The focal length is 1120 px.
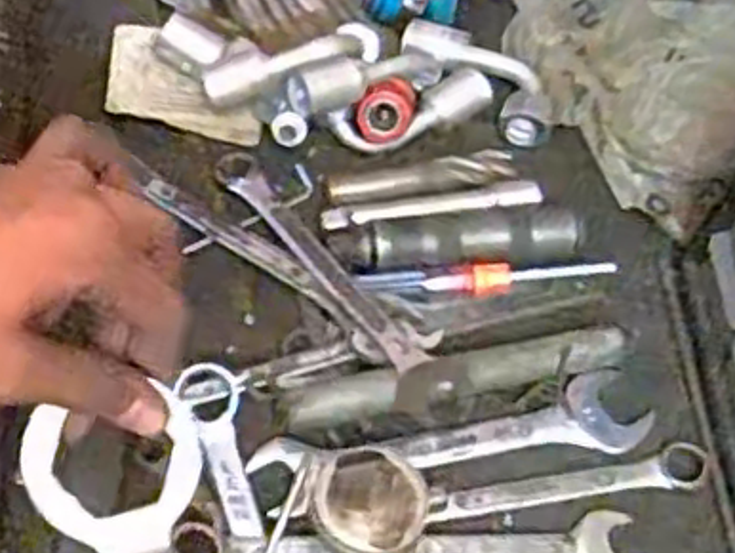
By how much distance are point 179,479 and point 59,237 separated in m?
0.101

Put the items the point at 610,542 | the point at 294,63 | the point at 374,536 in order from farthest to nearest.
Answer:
the point at 294,63 → the point at 610,542 → the point at 374,536

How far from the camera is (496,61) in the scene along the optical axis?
651 mm

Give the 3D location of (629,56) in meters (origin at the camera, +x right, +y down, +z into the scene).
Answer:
(0.151, -0.127, 0.662)

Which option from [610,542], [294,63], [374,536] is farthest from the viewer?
[294,63]

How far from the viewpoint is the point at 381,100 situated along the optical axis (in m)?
0.611

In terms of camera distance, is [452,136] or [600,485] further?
[452,136]

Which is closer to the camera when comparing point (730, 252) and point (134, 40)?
point (730, 252)

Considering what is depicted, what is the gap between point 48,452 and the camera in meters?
0.384

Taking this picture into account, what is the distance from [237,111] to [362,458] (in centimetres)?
22.5

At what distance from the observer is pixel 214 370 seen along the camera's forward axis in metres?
0.547

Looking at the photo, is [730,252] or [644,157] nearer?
[730,252]

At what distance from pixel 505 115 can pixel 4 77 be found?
0.286m

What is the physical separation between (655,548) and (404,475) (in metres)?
0.132

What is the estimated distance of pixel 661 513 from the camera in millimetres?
554

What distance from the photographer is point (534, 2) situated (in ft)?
2.269

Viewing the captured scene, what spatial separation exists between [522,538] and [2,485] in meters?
0.246

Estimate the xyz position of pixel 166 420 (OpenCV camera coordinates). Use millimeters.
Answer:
(-69, 50, 384)

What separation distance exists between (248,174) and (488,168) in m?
0.132

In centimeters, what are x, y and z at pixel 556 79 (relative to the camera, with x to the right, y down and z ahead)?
(10.6, -11.1, 64.1)

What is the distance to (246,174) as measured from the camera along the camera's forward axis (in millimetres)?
615

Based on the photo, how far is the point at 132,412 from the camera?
0.374 meters

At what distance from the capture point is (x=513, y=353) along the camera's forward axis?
56.3 centimetres
